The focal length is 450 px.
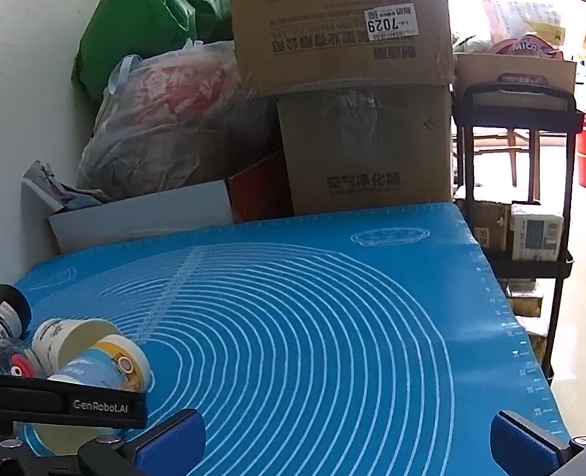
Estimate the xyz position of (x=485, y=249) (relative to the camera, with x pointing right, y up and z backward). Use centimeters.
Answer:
(31.7, -1.3, -69.6)

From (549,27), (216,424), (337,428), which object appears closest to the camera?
(337,428)

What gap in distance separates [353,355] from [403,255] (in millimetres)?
170

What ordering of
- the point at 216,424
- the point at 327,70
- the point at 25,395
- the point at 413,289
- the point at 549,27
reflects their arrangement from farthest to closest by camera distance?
the point at 549,27 → the point at 327,70 → the point at 413,289 → the point at 216,424 → the point at 25,395

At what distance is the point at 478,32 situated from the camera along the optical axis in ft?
2.095

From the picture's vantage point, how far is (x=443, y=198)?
2.067 ft

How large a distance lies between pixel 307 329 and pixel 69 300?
34.1 centimetres

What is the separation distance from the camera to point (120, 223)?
2.242 feet

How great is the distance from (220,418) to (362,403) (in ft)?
0.323

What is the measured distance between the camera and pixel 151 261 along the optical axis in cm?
58.5

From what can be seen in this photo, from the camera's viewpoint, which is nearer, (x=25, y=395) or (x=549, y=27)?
(x=25, y=395)

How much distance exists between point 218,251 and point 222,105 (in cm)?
26.1

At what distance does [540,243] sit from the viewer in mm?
648

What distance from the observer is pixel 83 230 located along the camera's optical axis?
27.96 inches

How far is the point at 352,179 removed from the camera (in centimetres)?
65.6

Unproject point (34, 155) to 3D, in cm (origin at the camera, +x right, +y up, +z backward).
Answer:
(-48.1, 16.8, -72.3)

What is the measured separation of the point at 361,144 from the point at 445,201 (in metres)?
0.147

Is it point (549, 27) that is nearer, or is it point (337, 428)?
point (337, 428)

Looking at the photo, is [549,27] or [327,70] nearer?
[327,70]

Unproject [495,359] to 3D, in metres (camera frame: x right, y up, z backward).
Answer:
(0.143, -0.084, -0.286)

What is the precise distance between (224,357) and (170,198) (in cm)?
35.9

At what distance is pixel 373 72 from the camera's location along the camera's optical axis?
0.511 m

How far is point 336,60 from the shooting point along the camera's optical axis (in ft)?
1.688
